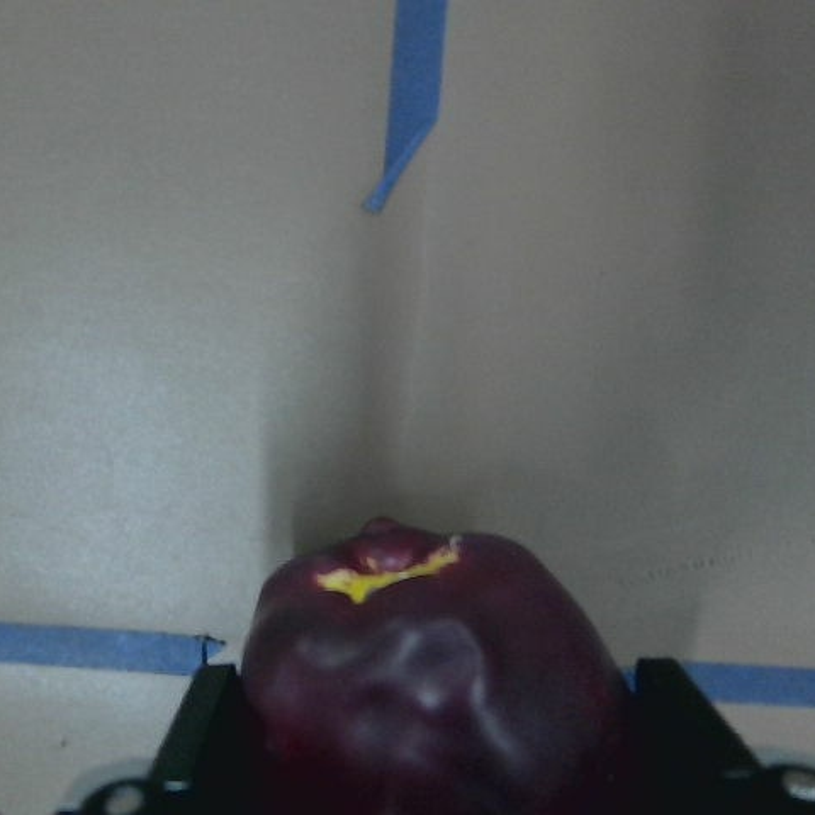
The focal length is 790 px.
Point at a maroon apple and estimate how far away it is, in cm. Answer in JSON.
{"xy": [427, 674], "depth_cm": 12.7}
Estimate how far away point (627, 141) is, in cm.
15.5
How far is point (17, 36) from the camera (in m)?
0.150
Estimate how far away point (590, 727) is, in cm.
13.0
